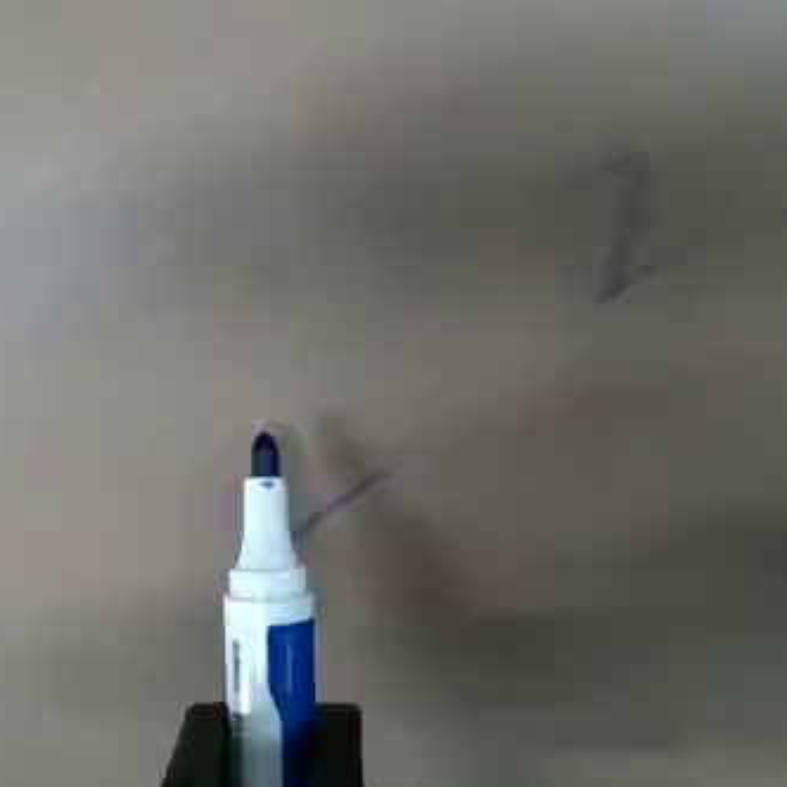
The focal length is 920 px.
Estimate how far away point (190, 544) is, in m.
0.178
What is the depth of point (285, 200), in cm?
14.5
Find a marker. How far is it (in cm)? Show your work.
Position in the image: (271, 612)
Opposite edges: (228, 708), (314, 708)
Size in the image = 314 - 228 = 86 px
True size: about 1.3 cm
Depth = focal length * true size / size in the image = 920 * 1.3 / 86 = 13.9 cm
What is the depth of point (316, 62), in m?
0.135
